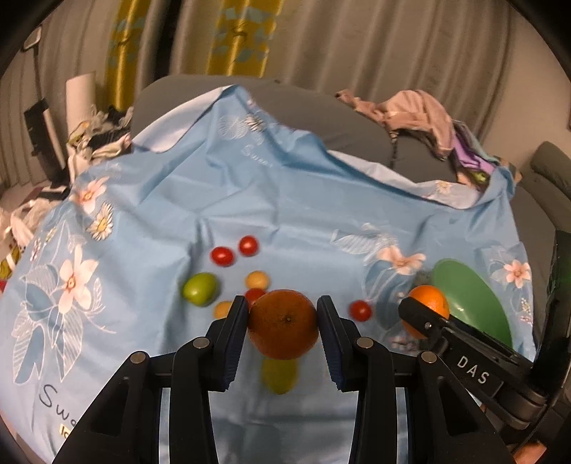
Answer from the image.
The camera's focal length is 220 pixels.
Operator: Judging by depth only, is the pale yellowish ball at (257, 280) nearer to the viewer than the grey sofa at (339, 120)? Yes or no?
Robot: yes
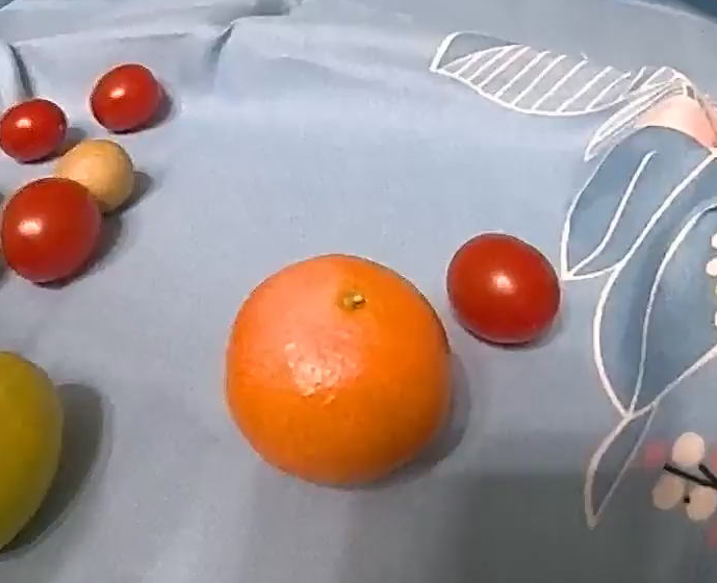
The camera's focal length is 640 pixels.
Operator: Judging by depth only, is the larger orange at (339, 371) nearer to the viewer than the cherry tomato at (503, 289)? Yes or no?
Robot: yes
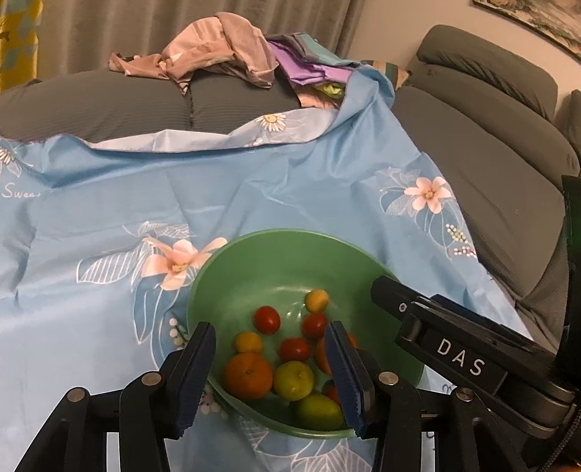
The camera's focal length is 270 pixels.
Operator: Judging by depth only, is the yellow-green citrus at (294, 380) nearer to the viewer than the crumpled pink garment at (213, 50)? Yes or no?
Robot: yes
